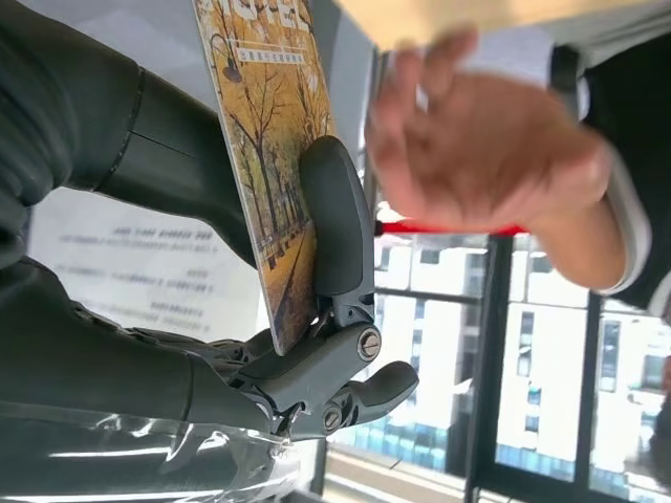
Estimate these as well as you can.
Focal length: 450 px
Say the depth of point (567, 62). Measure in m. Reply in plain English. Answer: In camera coordinates, point (567, 62) has a depth of 0.84 metres.
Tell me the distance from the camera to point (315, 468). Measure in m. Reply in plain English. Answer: The picture puts point (315, 468) at a depth of 4.05 metres.
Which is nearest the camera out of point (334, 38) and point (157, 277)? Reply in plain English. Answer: When point (334, 38) and point (157, 277) are compared by distance to the camera, the closer is point (334, 38).
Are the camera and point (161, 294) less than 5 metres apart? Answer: Yes.
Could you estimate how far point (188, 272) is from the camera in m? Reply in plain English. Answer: The distance between the camera and point (188, 272) comes out to 3.58 metres.
